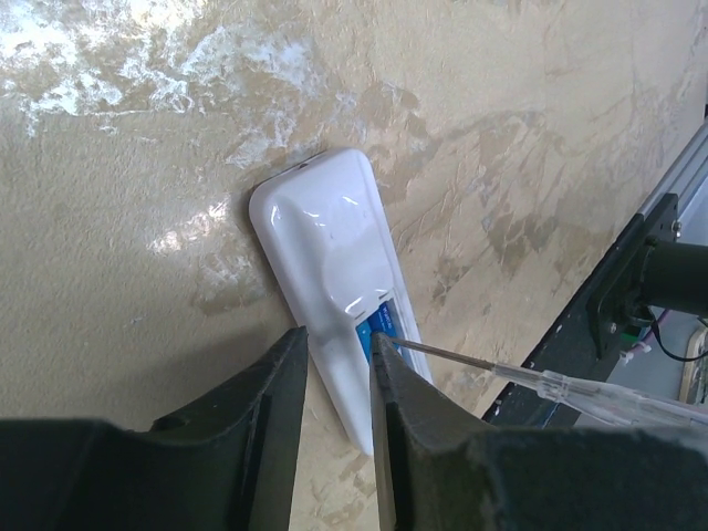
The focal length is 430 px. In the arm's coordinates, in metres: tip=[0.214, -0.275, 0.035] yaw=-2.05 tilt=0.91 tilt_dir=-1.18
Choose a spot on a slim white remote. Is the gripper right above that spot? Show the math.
Slim white remote: pixel (332, 243)
Spot straight below the gripper: (325, 334)
Gap right in the picture ≈ 0.003 m
Gap up in the picture ≈ 0.032 m
Picture right, in the arm's axes = (cos(yaw), sin(yaw)) = (cos(-2.05), sin(-2.05)) = (-0.461, -0.887)
Picture up, in the arm's axes = (-sin(yaw), cos(yaw)) = (0.887, -0.461)
Move = gap right · picture right + gap up · picture up = 0.003 · (-0.461, -0.887) + 0.032 · (0.887, -0.461) = (0.027, -0.017) m
New position = tip + move = (0.214, -0.275) + (0.027, -0.017) = (0.241, -0.292) m
Distance to move = √(0.027² + (-0.017)²) = 0.032 m
Lined up (within 0.02 m)? 0.032 ≥ 0.02, so no
